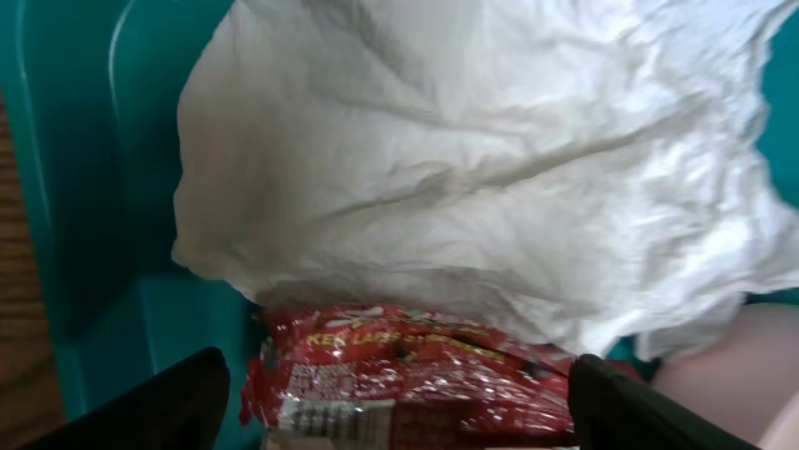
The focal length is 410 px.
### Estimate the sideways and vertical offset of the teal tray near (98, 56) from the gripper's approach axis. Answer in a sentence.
Shift 7.4 cm left and 6.6 cm up.

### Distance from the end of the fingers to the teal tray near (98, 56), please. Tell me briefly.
10.6 cm in a straight line.

